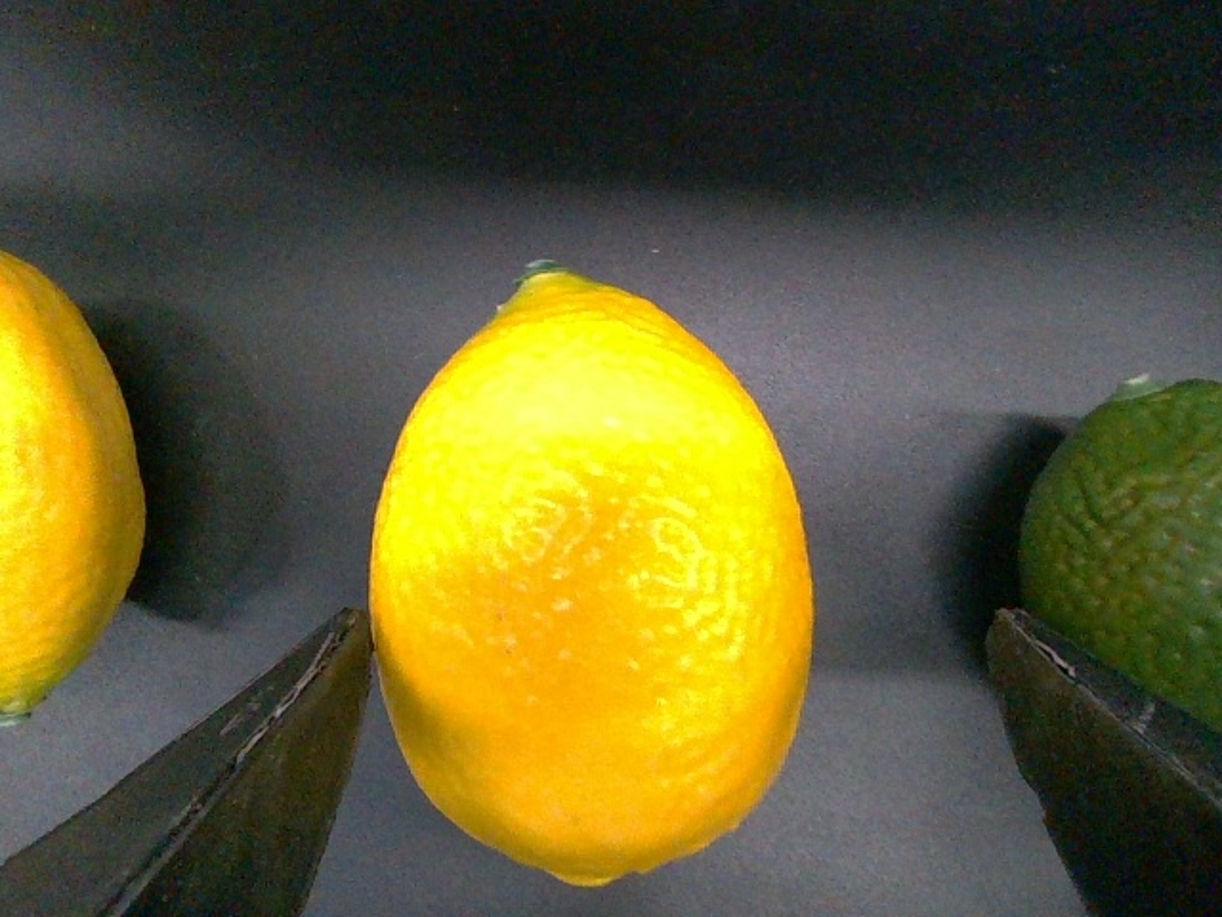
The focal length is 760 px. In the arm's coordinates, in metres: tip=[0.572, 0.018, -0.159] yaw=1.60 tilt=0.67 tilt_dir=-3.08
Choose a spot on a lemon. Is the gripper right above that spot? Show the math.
Lemon: at (592, 591)
Spot straight below the gripper: (671, 638)
Gap right in the image ≈ -0.010 m
Gap up in the image ≈ 0.006 m
Image right, in the arm's axes = (cos(yaw), sin(yaw)) = (cos(1.60), sin(1.60)) = (-0.029, 1.000)
Image up, in the arm's axes = (-sin(yaw), cos(yaw)) = (-1.000, -0.029)
Move = gap right × image right + gap up × image up = -0.010 × (-0.029, 1.000) + 0.006 × (-1.000, -0.029) = (-0.006, -0.010) m
Goal = tip + move = (0.572, 0.018) + (-0.006, -0.010) = (0.566, 0.008) m
Length of the move = √((-0.006)² + (-0.010)²) = 0.012 m
Lined up (within 0.02 m)? 0.012 < 0.02, so yes
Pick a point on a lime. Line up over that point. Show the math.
Lime: at (1138, 535)
Spot straight below the gripper: (671, 638)
Gap right in the image ≈ 0.067 m
Gap up in the image ≈ 0.015 m
Image right, in the arm's axes = (cos(yaw), sin(yaw)) = (cos(1.60), sin(1.60)) = (-0.029, 1.000)
Image up, in the arm's axes = (-sin(yaw), cos(yaw)) = (-1.000, -0.029)
Move = gap right × image right + gap up × image up = 0.067 × (-0.029, 1.000) + 0.015 × (-1.000, -0.029) = (-0.017, 0.067) m
Goal = tip + move = (0.572, 0.018) + (-0.017, 0.067) = (0.555, 0.085) m
Length of the move = √((-0.017)² + 0.067²) = 0.069 m
Lined up already (within 0.02 m)? 0.069 ≥ 0.02, so no
